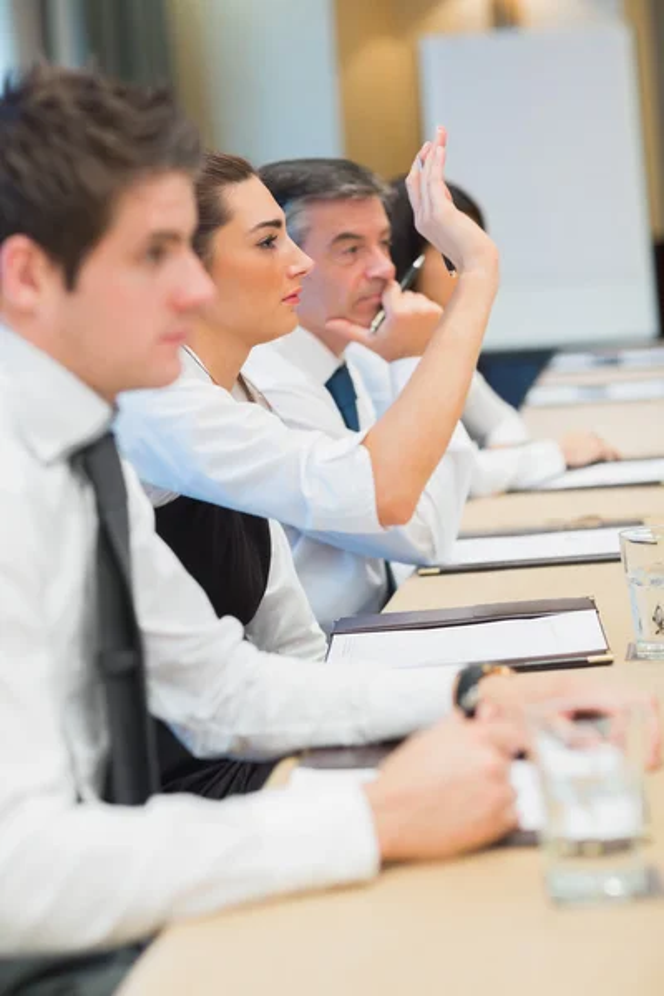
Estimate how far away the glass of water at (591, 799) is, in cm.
166.4
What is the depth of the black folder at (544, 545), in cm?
275.3
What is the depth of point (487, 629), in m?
2.39
